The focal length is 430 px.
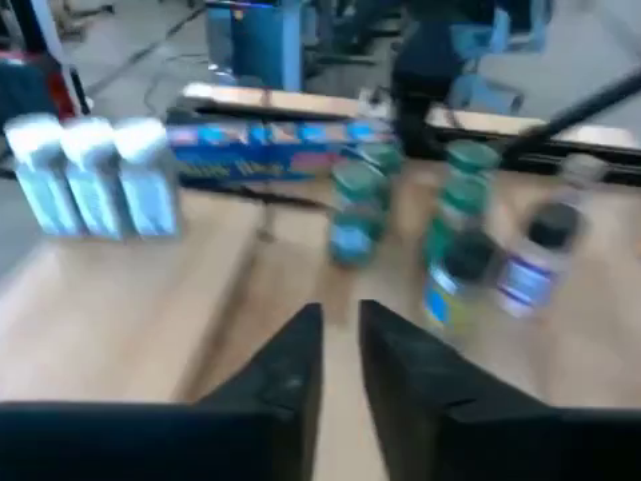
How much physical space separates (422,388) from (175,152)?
540 mm

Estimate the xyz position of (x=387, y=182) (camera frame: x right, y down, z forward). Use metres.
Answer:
(0.067, -0.058, 0.440)

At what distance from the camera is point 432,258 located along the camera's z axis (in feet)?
1.50

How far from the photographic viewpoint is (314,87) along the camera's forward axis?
2.62 metres

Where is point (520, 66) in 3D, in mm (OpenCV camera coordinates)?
(1317, -1154, 2930)

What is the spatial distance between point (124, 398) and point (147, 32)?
3.77 metres

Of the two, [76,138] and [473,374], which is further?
[76,138]

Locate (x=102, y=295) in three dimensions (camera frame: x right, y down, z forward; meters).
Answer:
(-0.191, 0.048, 0.366)

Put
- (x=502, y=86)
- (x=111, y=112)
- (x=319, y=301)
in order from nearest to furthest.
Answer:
(x=319, y=301) → (x=111, y=112) → (x=502, y=86)

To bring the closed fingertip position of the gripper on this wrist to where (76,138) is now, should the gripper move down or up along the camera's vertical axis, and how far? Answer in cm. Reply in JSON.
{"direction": "up", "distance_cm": 10.8}

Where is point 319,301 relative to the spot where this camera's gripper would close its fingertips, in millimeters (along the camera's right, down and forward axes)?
(-5, 41, 327)

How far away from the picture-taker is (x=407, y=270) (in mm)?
477

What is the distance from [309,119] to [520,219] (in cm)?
35.6

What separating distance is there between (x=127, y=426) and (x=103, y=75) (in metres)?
3.24

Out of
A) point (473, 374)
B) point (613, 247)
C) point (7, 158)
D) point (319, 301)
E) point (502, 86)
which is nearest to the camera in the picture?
point (473, 374)

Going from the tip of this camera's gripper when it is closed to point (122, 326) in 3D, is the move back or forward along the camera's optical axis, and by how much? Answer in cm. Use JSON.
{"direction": "forward", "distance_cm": 23.5}

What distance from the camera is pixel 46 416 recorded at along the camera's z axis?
34mm

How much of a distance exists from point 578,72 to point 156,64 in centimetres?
282.2

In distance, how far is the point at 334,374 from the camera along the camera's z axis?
37.5 centimetres

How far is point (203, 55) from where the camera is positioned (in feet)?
10.25

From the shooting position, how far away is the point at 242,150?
55.7cm

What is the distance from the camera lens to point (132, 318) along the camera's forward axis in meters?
0.35

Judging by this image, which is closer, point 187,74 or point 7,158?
point 7,158

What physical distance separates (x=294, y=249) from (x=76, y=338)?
239 mm

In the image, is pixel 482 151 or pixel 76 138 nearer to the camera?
pixel 76 138

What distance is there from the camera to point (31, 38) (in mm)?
2123

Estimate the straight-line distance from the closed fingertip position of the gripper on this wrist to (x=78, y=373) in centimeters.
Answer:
28.6
